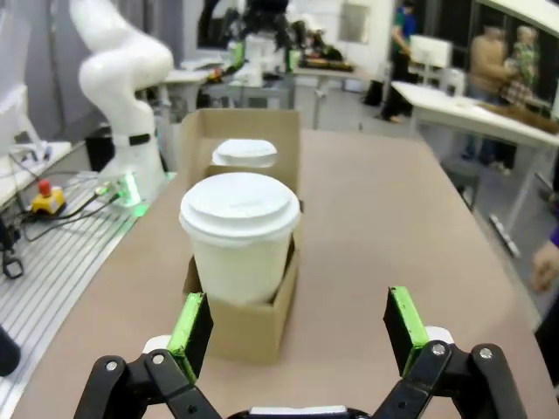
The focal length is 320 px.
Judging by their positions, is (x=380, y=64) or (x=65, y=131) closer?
(x=65, y=131)

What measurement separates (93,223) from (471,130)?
67.13 inches

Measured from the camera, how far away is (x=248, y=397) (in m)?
0.264

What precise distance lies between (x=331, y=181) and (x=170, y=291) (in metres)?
0.387

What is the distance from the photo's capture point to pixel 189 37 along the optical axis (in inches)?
205.93

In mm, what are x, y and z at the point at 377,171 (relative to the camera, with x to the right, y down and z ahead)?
(216, -99, 676)

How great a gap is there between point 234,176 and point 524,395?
38.3 centimetres

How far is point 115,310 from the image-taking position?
1.120 ft

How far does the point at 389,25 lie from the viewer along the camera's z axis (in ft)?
16.724

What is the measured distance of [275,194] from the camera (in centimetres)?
22.9

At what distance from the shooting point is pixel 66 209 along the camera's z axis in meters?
0.758

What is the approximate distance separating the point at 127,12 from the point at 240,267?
481.0 cm

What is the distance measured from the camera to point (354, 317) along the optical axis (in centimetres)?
34.8

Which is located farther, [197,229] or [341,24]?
[341,24]

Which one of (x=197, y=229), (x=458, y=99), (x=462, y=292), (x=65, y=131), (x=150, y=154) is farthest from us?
(x=65, y=131)

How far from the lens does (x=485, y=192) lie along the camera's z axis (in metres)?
2.564

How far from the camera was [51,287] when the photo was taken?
0.533 metres

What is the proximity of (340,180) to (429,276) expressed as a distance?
11.49 inches

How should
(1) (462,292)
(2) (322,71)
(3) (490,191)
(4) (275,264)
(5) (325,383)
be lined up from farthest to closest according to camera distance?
(3) (490,191)
(2) (322,71)
(1) (462,292)
(5) (325,383)
(4) (275,264)

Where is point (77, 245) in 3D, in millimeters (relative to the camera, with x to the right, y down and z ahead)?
(-480, 70, 647)

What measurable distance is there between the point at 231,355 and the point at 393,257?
0.265 metres

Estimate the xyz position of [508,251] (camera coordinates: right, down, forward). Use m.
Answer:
(1.643, 0.255, 1.859)

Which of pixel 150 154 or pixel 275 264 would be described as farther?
pixel 150 154
